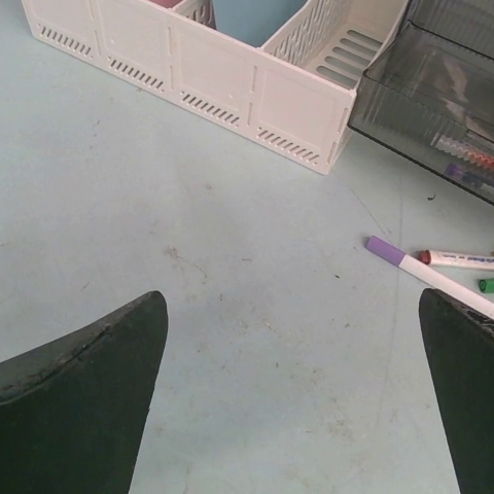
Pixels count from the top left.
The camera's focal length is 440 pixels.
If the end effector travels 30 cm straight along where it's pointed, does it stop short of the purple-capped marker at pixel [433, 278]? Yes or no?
No
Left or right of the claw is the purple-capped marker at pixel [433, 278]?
right
